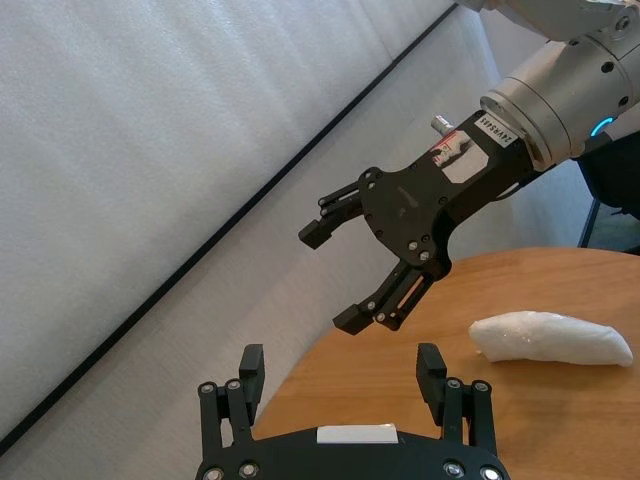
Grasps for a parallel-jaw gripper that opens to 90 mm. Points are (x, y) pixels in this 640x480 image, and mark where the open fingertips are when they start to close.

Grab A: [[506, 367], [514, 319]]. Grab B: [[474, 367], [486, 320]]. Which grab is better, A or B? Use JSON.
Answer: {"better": "A", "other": "off_balance"}

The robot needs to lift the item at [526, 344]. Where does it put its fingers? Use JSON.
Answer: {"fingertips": [[554, 376], [560, 312]]}

